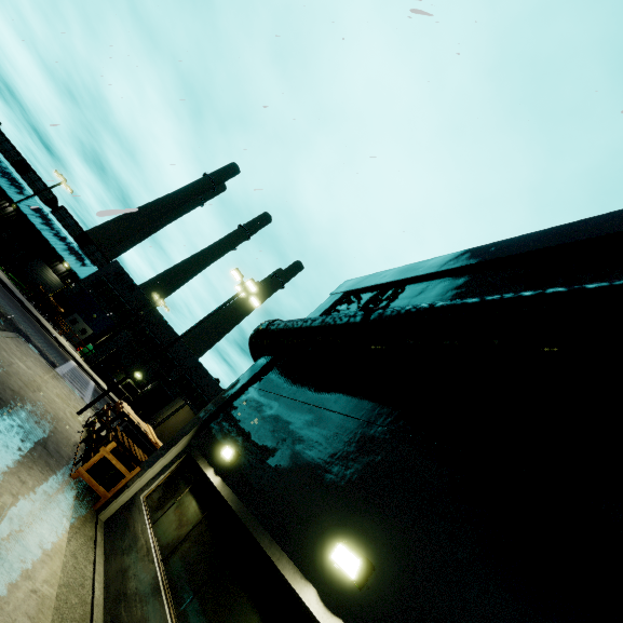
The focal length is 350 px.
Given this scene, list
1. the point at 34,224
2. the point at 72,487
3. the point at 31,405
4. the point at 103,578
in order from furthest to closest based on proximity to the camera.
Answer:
the point at 34,224, the point at 31,405, the point at 72,487, the point at 103,578

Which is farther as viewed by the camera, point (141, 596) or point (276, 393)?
point (276, 393)

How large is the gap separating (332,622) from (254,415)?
18.8ft

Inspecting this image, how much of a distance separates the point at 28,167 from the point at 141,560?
61947 mm

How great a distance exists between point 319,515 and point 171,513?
14.3 feet

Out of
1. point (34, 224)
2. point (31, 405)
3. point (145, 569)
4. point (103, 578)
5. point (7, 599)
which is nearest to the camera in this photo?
point (7, 599)

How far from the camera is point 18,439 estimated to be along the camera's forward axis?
7.94m

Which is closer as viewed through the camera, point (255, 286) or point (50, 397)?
point (50, 397)

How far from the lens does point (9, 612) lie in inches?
159

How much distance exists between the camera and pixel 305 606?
3.93 m

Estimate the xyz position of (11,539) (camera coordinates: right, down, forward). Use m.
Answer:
(-4.46, 3.39, 5.08)

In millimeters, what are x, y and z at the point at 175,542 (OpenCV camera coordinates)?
(-2585, 4401, 6490)

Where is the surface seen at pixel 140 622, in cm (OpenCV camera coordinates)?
(-255, 465, 508)

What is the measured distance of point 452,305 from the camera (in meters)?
5.10

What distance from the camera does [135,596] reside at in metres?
5.64

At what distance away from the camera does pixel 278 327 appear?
1008 centimetres

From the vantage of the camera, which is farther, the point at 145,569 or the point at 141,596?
the point at 145,569

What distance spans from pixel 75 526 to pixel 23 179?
194ft

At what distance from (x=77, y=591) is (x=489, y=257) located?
1050cm

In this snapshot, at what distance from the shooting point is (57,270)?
47607mm

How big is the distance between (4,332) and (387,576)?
1833 centimetres

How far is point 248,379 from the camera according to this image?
11.0 m

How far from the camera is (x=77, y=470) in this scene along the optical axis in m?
8.88
